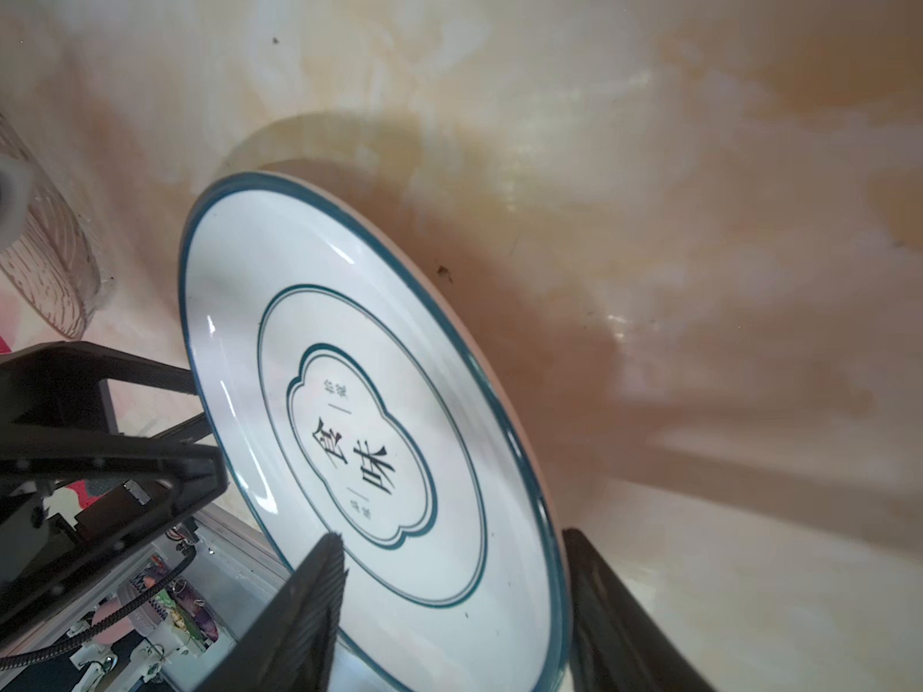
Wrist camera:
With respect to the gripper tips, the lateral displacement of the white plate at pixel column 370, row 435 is 2.5 centimetres left.
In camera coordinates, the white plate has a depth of 13.0 centimetres.
